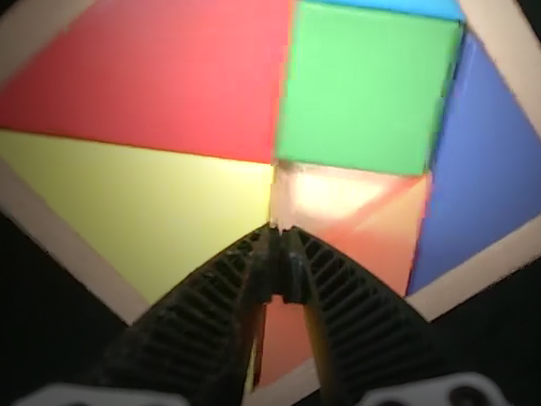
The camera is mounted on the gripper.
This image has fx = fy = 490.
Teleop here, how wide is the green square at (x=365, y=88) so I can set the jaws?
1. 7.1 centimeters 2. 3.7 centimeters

2. 3.7 centimeters

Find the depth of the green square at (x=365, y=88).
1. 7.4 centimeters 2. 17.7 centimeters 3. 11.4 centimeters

3. 11.4 centimeters

